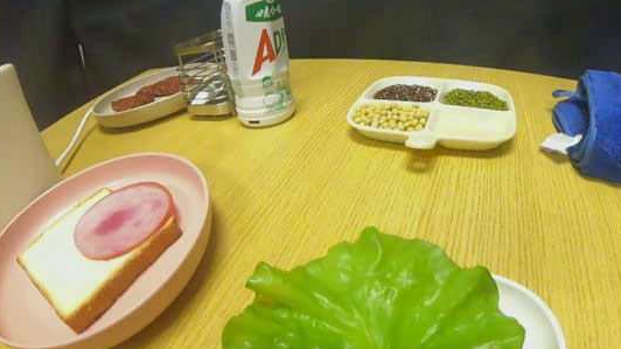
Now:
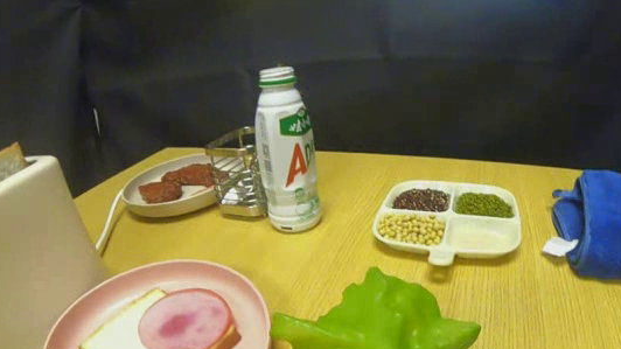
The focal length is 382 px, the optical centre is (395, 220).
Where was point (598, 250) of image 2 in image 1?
[605, 144]
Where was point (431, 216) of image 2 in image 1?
[414, 106]
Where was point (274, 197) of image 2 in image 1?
[240, 89]
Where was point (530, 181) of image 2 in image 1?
[528, 83]
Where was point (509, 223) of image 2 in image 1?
[503, 115]
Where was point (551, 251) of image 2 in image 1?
[551, 147]
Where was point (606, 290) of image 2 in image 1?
[615, 193]
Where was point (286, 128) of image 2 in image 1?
[253, 15]
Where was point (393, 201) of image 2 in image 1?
[374, 93]
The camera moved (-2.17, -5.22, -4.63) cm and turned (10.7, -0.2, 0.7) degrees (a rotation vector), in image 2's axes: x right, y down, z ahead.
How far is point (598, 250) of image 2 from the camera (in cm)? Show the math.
Match in image 1: (605, 144)
Lens distortion: too large to triangulate
Depth by eye ~ 33.2 cm
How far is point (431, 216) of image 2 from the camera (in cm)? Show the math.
Match in image 1: (414, 106)
Lens distortion: too large to triangulate
Depth by eye ~ 44.3 cm
